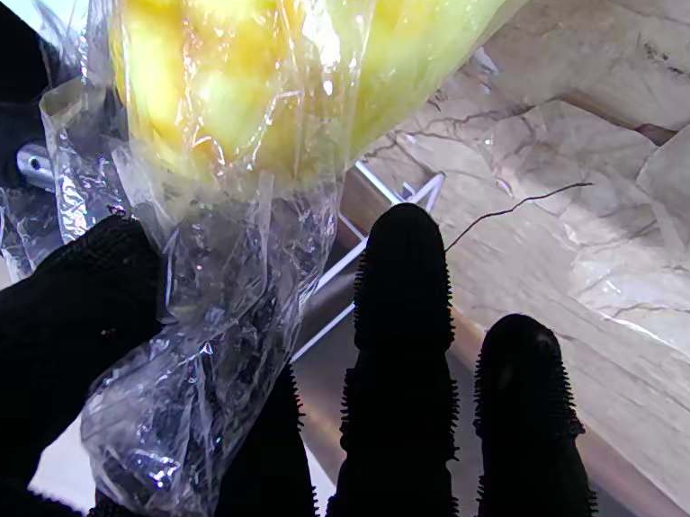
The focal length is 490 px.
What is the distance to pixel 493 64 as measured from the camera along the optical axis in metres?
0.195

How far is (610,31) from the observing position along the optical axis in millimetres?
147

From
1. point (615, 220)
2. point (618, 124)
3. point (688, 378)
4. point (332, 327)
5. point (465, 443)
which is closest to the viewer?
point (618, 124)

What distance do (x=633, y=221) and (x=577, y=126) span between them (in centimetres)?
4.1

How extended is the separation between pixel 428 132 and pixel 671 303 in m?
0.140

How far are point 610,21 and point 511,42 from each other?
0.130 ft

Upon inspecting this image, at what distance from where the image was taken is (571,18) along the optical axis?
0.153 metres

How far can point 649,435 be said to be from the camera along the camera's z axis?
0.357m

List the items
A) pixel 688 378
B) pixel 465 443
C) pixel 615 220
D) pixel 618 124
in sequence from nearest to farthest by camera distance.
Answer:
pixel 618 124 < pixel 615 220 < pixel 688 378 < pixel 465 443

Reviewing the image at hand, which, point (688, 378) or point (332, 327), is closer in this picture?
point (688, 378)

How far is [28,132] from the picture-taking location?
0.130 m

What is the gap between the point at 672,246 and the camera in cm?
18.5

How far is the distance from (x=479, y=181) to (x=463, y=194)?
0.030 metres

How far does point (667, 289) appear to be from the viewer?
202mm

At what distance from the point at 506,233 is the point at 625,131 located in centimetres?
13.2

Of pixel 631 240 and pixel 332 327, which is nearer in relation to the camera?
pixel 631 240

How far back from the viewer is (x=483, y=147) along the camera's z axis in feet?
0.788

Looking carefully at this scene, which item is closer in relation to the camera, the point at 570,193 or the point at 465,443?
the point at 570,193

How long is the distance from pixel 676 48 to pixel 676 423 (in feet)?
0.816

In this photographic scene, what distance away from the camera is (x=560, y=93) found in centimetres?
17.8

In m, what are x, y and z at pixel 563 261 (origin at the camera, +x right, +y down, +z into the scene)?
(0.107, 0.002, 0.262)

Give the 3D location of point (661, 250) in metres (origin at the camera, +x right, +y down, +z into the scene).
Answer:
(0.110, -0.002, 0.190)

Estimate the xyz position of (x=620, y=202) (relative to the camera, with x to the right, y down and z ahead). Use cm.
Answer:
(9.5, -1.9, 19.0)
